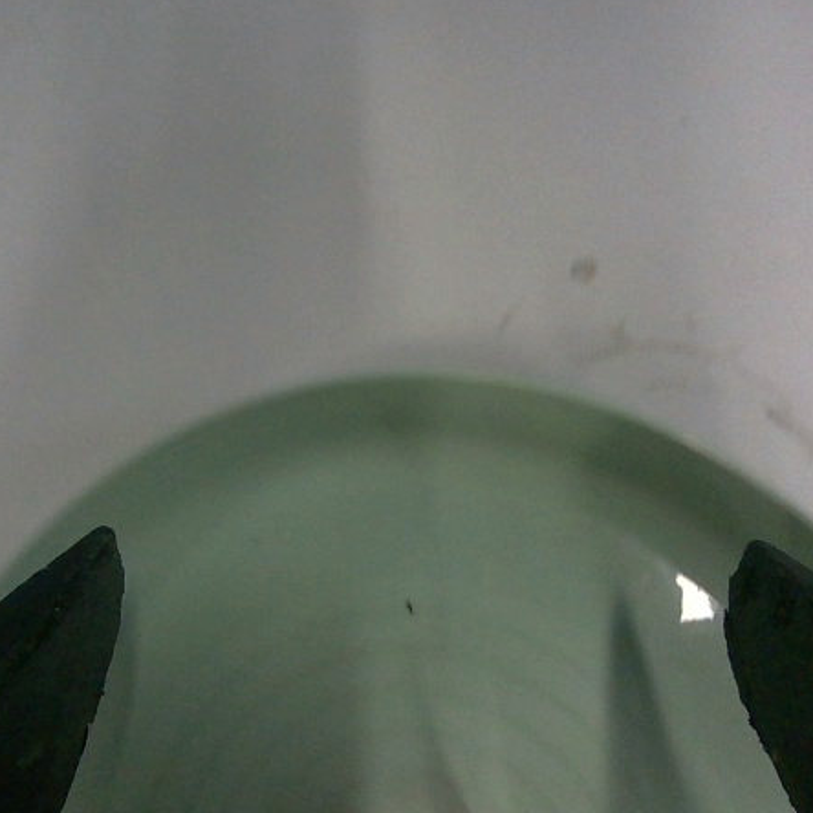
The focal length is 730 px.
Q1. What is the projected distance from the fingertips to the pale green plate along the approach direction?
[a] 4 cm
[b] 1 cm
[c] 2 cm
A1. c

